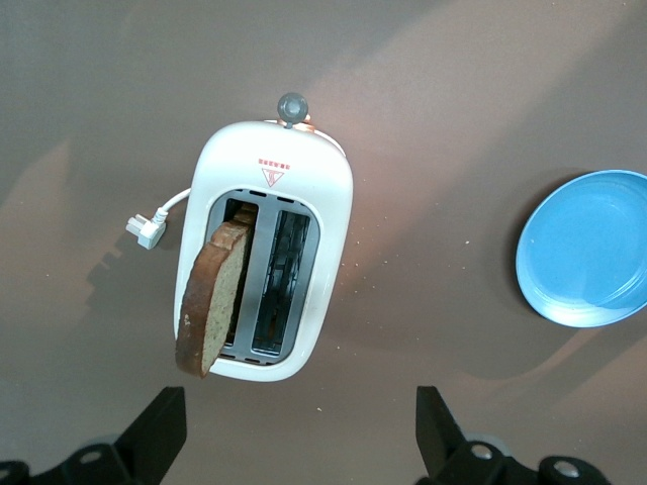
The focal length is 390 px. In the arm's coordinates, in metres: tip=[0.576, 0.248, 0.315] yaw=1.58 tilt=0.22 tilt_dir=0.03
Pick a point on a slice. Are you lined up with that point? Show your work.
Slice: pixel (214, 285)
Spot straight below the gripper: (312, 264)
Offset right in the picture ~ -0.062 m
Offset up in the picture ~ 0.010 m, ignoring height (the point only appears below the landing spot because of the viewpoint)
Picture right, in the arm's axes = (cos(yaw), sin(yaw)) = (cos(1.58), sin(1.58)) = (-0.009, 1.000)
Picture up, in the arm's axes = (-sin(yaw), cos(yaw)) = (-1.000, -0.009)
Move = offset right * picture right + offset up * picture up = -0.062 * (-0.009, 1.000) + 0.010 * (-1.000, -0.009) = (-0.009, -0.062) m
New position = tip + move = (0.576, 0.248) + (-0.009, -0.062) = (0.567, 0.186) m
Length of the move = sqrt((-0.009)**2 + (-0.062)**2) = 0.063 m
Lined up (within 0.02 m)? 0.063 >= 0.02, so no
